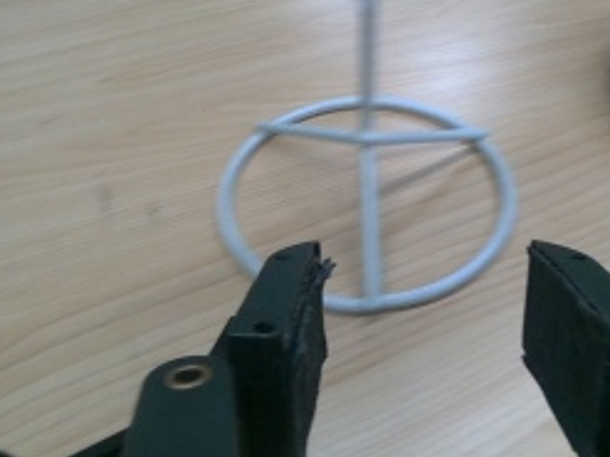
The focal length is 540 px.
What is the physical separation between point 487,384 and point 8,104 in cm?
29.9

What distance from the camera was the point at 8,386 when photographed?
0.209 meters

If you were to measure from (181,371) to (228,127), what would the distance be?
9.36 inches

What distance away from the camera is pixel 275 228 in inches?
9.72

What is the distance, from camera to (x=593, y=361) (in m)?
0.071

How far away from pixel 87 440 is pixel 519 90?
272 millimetres

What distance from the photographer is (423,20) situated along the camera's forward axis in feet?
1.160

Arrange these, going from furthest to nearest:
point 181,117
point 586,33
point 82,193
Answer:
1. point 586,33
2. point 181,117
3. point 82,193

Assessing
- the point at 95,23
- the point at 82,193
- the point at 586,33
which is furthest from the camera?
the point at 95,23

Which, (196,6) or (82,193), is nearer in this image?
(82,193)

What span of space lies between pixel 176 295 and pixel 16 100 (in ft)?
0.594

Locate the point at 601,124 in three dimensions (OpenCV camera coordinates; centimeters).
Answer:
(15.9, -5.6, 27.4)

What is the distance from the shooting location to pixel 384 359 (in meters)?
0.199

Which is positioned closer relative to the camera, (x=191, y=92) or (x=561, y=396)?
(x=561, y=396)

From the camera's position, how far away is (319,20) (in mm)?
362

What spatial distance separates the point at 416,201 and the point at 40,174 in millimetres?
187

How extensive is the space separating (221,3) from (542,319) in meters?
0.357

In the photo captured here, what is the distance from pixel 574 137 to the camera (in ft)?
0.882

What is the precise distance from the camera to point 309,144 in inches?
11.09

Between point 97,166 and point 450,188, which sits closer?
point 450,188

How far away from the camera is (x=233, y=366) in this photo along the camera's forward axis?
0.243 feet

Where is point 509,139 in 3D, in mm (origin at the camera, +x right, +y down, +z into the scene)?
(107, -47, 272)

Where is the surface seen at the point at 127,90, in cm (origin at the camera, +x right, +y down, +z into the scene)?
(-10.1, -7.9, 32.8)
